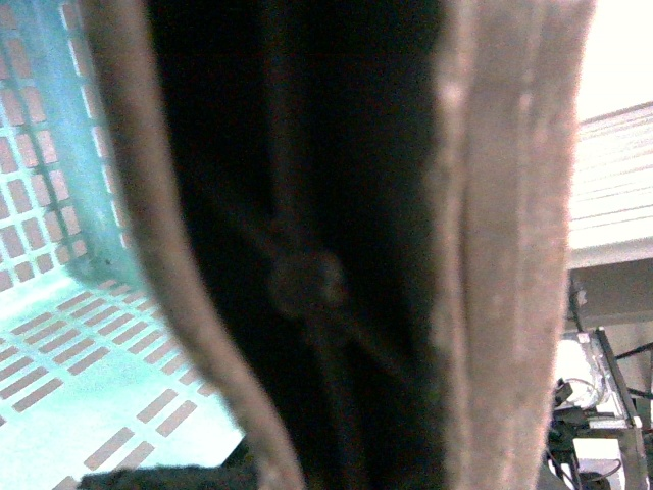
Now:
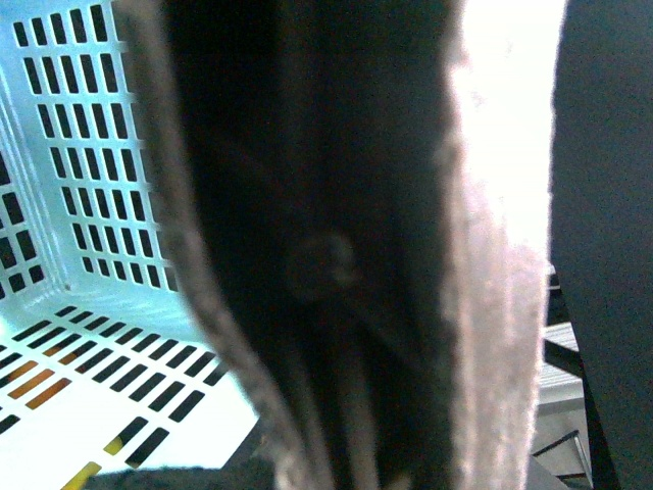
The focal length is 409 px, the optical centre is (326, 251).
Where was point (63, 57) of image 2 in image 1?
out of view
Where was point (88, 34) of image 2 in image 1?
out of view
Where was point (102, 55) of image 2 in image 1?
out of view
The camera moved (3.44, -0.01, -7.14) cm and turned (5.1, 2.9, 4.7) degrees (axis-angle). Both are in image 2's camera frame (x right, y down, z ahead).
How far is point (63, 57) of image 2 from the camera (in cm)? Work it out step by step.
Same point in image 1: out of view, so can't triangulate
Estimated depth ≈ 26.4 cm
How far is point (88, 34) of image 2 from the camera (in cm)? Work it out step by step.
Same point in image 1: out of view, so can't triangulate
Estimated depth ≈ 25.3 cm
